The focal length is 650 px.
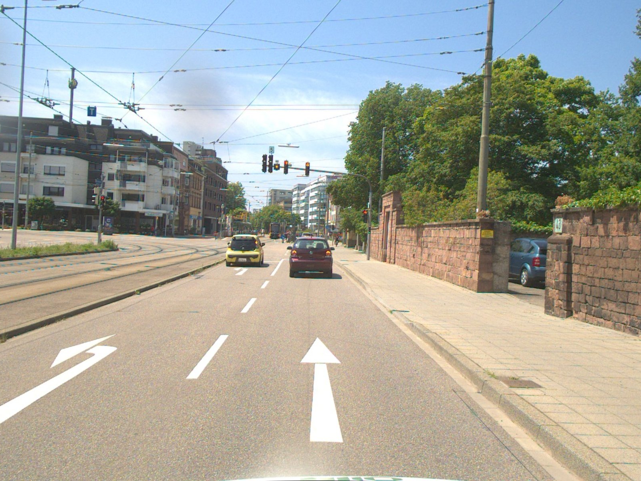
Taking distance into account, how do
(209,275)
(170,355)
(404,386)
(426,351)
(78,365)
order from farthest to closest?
(209,275) → (426,351) → (170,355) → (78,365) → (404,386)

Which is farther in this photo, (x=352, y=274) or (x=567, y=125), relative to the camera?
(x=567, y=125)

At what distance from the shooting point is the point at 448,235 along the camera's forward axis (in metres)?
22.1

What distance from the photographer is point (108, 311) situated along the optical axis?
12540 millimetres

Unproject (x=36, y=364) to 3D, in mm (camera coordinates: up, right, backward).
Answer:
(-1360, -3273, -7436)

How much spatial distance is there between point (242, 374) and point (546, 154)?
33757 mm

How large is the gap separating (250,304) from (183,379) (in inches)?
294

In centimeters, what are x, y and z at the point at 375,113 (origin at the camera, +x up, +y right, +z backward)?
(1040, 469, -5564)

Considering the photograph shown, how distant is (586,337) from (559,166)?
110ft

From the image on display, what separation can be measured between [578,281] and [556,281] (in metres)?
0.83

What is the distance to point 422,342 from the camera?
367 inches

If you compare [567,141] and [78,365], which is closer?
[78,365]

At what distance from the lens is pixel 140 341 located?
9.07 metres

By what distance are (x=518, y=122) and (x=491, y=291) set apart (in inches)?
1057

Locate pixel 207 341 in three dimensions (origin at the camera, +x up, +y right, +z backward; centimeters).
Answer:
(-137, -161, -920)

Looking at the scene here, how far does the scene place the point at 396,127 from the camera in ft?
169

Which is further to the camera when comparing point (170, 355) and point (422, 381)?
point (170, 355)

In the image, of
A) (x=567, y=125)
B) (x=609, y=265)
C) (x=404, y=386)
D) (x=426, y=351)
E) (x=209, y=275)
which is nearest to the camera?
(x=404, y=386)

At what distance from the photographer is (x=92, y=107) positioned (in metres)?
23.2

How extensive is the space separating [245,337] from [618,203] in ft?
20.8

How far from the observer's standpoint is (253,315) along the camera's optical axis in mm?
12328

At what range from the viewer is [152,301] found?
14456 millimetres

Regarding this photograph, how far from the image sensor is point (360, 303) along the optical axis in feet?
48.4
